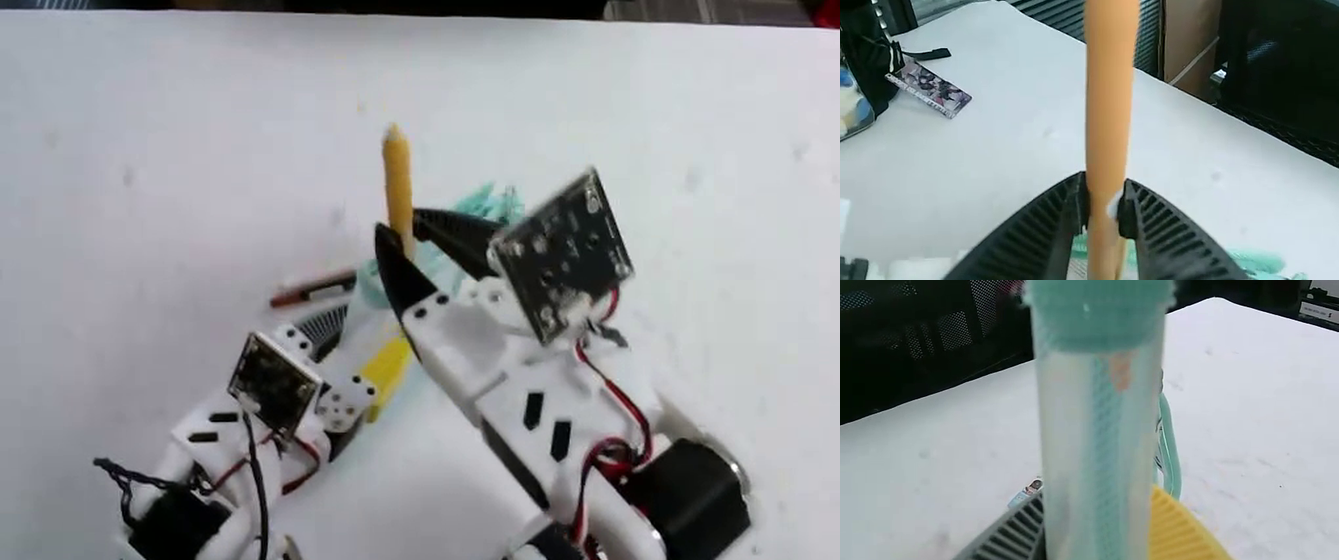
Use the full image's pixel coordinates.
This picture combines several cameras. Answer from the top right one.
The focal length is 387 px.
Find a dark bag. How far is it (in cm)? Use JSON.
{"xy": [862, 46], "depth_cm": 48.7}
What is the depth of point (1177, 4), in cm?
129.2
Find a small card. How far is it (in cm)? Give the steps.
Location: (930, 83)
Edge pixels: (900, 69), (962, 109)
Size in pixels = √((962 - 900)² + (109 - 69)²) = 74 px
Physical size ≈ 9.8 cm
Depth = focal length · physical size / size in pixels = 387 · 9.8 / 74 = 51.3 cm
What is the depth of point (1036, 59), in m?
0.660
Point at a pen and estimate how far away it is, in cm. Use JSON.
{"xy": [1110, 88], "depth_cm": 11.6}
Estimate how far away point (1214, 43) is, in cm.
173.8
